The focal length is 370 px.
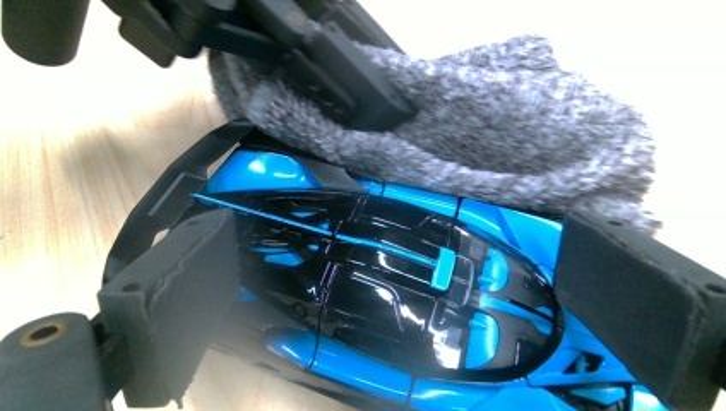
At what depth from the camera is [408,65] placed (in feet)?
0.366

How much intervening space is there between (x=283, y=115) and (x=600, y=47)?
0.181m

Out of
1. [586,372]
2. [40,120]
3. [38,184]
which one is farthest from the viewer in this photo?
[40,120]

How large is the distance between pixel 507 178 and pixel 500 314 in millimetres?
41

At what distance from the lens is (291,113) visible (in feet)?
0.378

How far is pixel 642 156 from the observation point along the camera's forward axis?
0.101 meters

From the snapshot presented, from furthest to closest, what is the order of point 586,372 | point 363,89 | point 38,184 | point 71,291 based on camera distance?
1. point 38,184
2. point 71,291
3. point 363,89
4. point 586,372

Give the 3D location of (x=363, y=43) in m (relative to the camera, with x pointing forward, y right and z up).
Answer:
(0.123, 0.001, 0.054)

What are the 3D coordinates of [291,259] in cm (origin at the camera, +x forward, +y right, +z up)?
(9.9, -1.8, -1.4)

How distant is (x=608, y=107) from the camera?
10.4 cm

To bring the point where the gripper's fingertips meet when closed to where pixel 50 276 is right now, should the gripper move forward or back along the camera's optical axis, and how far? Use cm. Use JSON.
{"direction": "forward", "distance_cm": 2.3}

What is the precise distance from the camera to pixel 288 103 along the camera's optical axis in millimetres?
113

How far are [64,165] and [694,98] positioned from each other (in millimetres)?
291

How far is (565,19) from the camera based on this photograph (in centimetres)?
21.4

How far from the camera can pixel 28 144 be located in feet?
0.588

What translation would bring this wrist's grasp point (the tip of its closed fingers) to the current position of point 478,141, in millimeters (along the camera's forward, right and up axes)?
(1, 27, 28)

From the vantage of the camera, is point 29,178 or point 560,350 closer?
point 560,350

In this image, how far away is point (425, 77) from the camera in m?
0.110

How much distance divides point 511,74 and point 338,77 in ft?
0.167

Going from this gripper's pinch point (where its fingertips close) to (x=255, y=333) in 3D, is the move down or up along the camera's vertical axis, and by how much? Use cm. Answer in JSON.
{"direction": "down", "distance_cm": 2.4}

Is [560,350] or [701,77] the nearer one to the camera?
[560,350]

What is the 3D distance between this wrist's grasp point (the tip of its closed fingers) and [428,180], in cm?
2.1

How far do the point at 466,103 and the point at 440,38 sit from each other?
120mm

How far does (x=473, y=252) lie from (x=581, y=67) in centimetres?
14.6

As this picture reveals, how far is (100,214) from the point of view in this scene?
151 millimetres

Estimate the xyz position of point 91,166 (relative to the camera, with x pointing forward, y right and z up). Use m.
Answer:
(0.168, -0.123, 0.018)

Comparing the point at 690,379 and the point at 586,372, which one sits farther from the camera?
the point at 586,372
